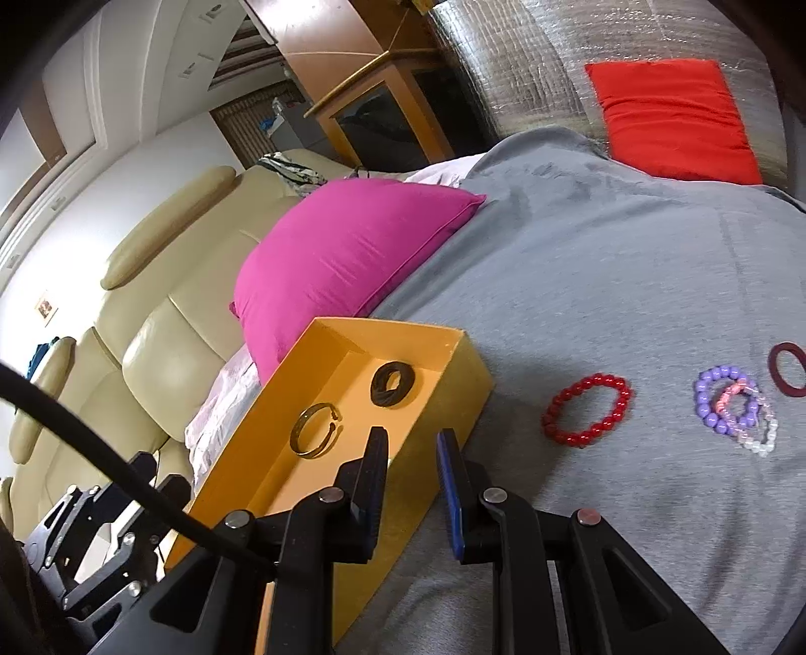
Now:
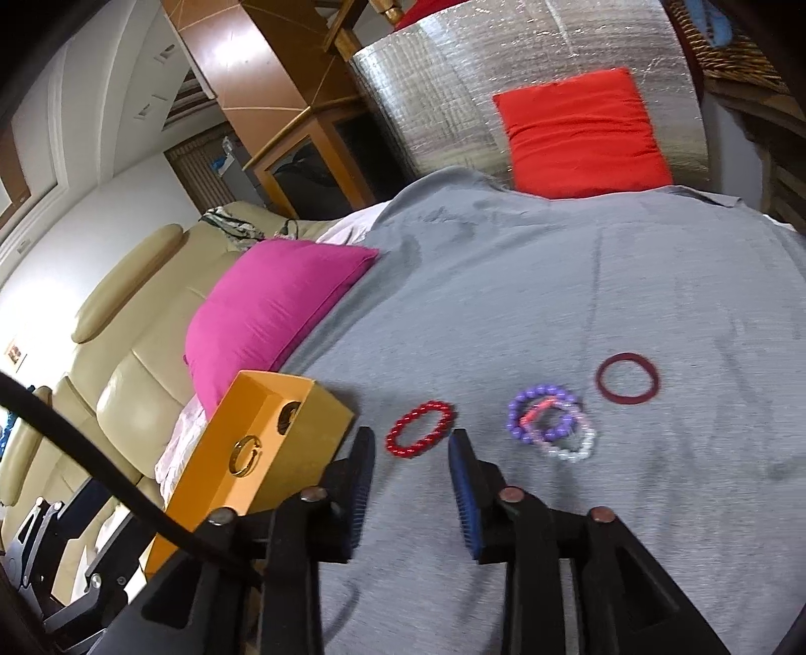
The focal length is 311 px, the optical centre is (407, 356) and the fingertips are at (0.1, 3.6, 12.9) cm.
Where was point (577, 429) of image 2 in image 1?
[760, 419]
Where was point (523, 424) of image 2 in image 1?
[720, 410]
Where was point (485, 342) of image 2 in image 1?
[650, 310]
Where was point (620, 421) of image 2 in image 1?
[789, 414]
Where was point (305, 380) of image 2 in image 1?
[445, 330]
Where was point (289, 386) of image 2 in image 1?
[393, 339]
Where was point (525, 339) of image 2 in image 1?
[694, 312]
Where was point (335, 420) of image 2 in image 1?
[476, 389]
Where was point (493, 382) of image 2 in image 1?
[669, 357]
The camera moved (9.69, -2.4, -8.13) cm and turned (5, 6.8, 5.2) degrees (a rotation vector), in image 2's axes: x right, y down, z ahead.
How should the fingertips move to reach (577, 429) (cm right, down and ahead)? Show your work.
Match in image 1: (760, 419)
Lens distortion: too large to triangulate
Estimated depth ≈ 20.0 cm
Right of the camera ≈ 12.5 cm
Down from the camera ≈ 5.4 cm
From the fingertips = (right, down, depth) - fingertips = (12.5, 5.4, 20.0) - (0.1, 3.6, 12.9) = (12.4, 1.8, 7.1) cm
Would the fingertips close on that exact spot? no
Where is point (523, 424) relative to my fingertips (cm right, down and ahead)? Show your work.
Match in image 1: (720, 410)
Lens distortion: too large to triangulate
Estimated depth ≈ 22.0 cm
Right of the camera ≈ 8.8 cm
Down from the camera ≈ 5.2 cm
From the fingertips = (right, down, depth) - fingertips = (8.8, 5.2, 22.0) - (0.1, 3.6, 12.9) = (8.7, 1.6, 9.1) cm
Would the fingertips close on that exact spot? no
